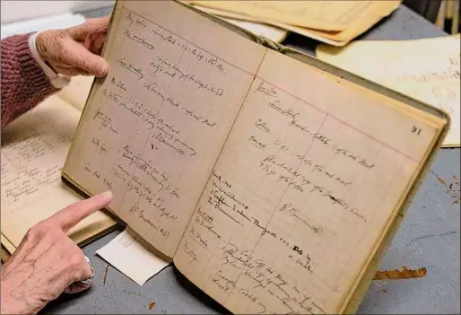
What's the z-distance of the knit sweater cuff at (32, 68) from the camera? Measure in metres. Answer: 0.915m
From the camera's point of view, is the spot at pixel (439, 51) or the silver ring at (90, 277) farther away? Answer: The spot at pixel (439, 51)
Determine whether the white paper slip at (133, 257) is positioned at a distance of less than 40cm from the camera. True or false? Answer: False
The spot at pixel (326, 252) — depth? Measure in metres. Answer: 0.685m
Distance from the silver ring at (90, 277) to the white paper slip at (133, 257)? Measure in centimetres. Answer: 5.0cm
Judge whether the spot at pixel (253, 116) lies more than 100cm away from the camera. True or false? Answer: False
